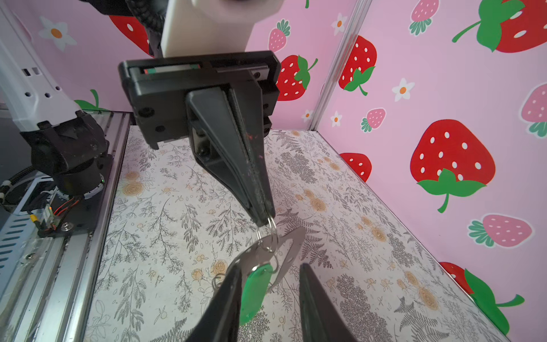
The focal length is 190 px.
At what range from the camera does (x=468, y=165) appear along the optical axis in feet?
1.518

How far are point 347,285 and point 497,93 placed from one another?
19.98 inches

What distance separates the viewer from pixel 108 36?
0.498 metres

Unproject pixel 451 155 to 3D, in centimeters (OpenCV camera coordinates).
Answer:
(46.4, -2.6, 49.1)

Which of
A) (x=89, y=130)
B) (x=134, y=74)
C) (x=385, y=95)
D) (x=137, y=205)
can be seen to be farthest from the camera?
(x=385, y=95)

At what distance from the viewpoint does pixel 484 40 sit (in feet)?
1.419

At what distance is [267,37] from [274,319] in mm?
713

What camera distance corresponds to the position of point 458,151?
1.568 feet

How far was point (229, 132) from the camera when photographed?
0.360 ft

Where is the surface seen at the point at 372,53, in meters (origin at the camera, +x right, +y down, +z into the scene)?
(0.357, -0.371, 0.671)

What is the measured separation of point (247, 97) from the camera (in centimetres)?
11.9

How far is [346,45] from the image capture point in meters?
0.734

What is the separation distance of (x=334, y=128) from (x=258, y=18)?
31.83 inches

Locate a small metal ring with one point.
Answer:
(271, 227)

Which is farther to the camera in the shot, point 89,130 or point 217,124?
point 89,130

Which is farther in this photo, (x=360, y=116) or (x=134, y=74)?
(x=360, y=116)

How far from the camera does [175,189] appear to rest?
45.0 cm

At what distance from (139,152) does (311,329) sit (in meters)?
0.574
